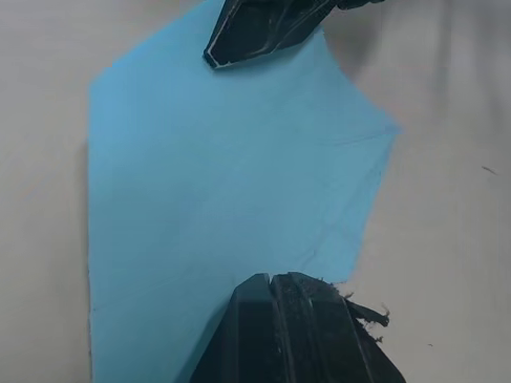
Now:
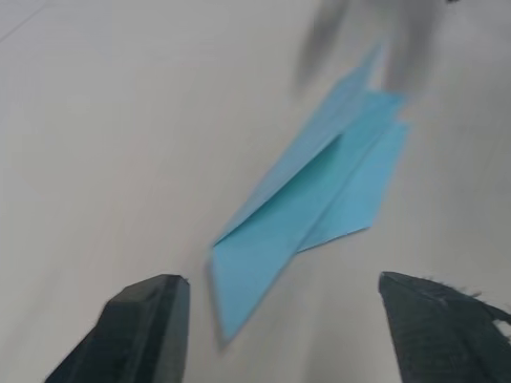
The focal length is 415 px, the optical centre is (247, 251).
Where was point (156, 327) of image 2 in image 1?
on the gripper
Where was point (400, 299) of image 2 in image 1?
on the gripper
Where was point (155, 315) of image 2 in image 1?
on the gripper
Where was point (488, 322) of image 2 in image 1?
on the gripper
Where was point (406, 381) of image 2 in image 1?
on the gripper
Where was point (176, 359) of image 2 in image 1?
on the gripper
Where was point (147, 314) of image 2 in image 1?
on the gripper
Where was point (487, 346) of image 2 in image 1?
on the gripper
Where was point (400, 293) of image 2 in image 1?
on the gripper
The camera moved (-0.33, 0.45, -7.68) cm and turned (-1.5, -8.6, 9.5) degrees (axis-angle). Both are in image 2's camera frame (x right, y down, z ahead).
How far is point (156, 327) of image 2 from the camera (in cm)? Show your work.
In image 1: it moves with the camera, so can't triangulate
Depth ≈ 6.8 cm
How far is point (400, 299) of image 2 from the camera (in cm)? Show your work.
In image 1: it moves with the camera, so can't triangulate
Depth ≈ 8.8 cm
